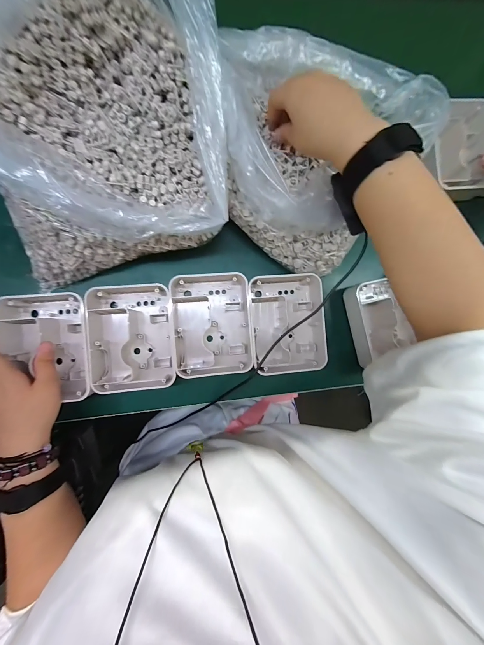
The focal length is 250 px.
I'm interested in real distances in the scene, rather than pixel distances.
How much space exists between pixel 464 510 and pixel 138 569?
0.21 metres

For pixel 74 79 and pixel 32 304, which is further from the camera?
pixel 32 304

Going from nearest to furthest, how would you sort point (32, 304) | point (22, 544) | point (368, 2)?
point (22, 544) < point (32, 304) < point (368, 2)

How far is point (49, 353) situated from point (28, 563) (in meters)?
0.22

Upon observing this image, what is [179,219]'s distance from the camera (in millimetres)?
255

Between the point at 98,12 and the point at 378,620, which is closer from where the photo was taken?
the point at 378,620

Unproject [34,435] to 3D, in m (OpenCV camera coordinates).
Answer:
(-0.212, 0.116, 0.252)

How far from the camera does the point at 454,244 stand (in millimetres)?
199

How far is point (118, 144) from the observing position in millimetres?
247

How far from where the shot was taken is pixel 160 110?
0.25 m

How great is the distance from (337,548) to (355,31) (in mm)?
1398

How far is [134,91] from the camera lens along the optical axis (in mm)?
254

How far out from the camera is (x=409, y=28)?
0.80 metres

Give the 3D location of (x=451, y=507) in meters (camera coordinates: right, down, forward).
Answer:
(0.126, 0.111, 0.149)

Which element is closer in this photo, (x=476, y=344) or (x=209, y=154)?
(x=476, y=344)

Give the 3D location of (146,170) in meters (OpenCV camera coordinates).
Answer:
(-0.102, -0.162, 0.264)

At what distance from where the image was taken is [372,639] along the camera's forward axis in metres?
0.12

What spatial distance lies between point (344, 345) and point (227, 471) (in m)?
0.25

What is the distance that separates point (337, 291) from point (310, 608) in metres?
0.33

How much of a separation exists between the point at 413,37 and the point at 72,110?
1.17 metres

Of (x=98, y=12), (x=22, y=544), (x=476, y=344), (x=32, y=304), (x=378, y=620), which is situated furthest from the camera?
(x=32, y=304)

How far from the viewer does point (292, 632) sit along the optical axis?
133mm

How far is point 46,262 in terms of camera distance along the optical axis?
0.939ft
